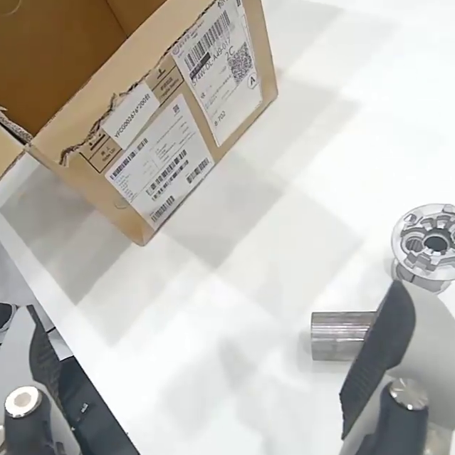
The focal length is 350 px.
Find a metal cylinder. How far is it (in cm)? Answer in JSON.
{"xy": [336, 335], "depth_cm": 25.2}
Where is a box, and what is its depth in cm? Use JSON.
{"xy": [105, 45], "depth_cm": 47.5}
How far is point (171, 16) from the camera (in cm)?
23.1
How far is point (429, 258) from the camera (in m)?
0.225
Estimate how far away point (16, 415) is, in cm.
7.4
